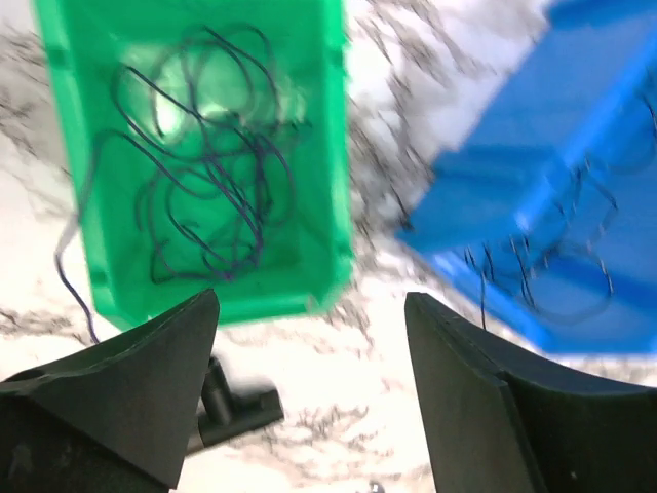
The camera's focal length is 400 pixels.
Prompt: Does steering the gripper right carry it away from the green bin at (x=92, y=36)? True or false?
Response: true

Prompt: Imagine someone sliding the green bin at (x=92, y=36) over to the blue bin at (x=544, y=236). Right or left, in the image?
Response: right

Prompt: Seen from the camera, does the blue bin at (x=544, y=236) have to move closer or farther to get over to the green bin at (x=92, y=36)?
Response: closer

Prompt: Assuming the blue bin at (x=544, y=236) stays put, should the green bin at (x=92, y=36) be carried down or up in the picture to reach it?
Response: down

